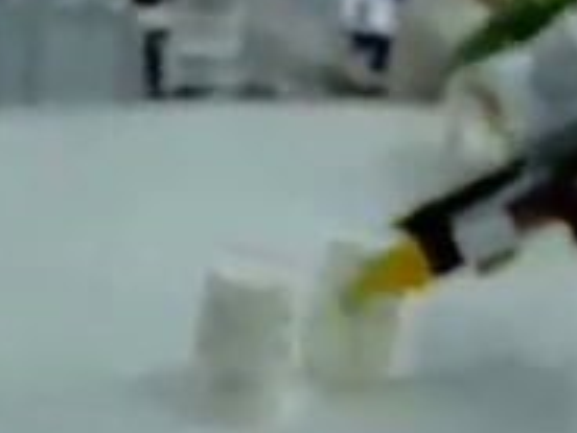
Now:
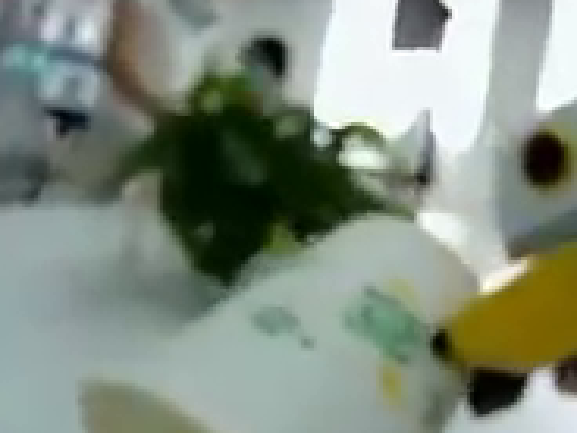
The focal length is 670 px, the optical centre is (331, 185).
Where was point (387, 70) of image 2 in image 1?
out of view
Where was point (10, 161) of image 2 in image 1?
[310, 72]
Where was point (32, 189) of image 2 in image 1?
[332, 99]
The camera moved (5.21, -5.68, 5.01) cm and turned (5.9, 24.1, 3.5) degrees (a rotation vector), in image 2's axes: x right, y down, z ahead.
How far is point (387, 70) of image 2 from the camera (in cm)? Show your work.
Same point in image 1: out of view, so can't triangulate
Estimated depth ~ 576.1 cm
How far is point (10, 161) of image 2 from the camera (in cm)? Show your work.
Same point in image 1: (310, 72)
Lens distortion: too large to triangulate
Estimated depth ~ 234.1 cm
